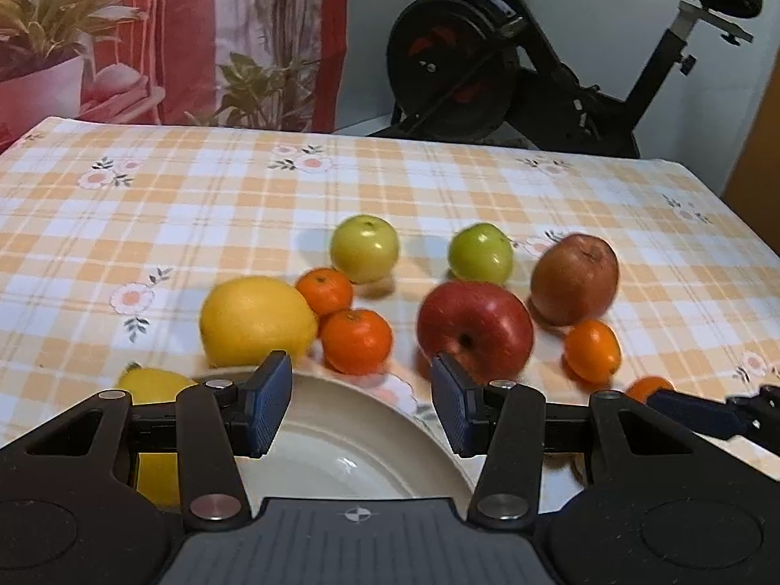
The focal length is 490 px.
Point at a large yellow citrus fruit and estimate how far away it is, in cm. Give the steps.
Pixel: (251, 316)
Opposite edges: (199, 328), (311, 311)
Apparent size = √((311 − 199)² + (328 − 311)²) = 113 px
Real size ≈ 6.0 cm
Distance = focal length × real size ÷ apparent size = 490 × 6.0 ÷ 113 = 26.0 cm
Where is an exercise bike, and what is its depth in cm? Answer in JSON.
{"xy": [458, 80], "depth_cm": 137.2}
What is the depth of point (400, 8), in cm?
154.6
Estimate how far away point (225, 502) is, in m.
0.06
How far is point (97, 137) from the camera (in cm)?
48.5
